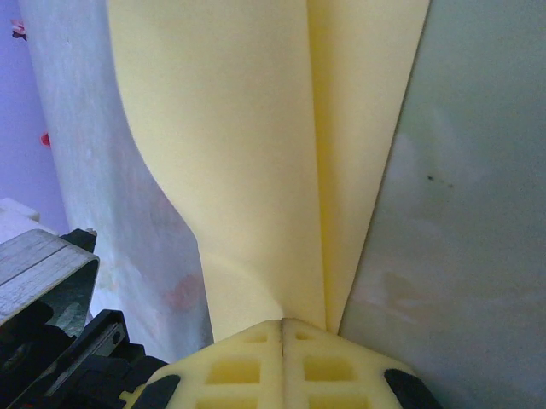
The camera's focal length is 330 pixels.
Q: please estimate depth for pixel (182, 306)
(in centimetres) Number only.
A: 17.1
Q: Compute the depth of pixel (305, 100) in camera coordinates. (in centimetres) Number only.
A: 7.2
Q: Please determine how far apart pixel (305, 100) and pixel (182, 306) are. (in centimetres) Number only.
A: 13.6
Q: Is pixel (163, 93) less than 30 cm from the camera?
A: yes
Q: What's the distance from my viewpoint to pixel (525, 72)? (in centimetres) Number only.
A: 4.4
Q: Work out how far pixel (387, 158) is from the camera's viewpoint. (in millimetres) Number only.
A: 62
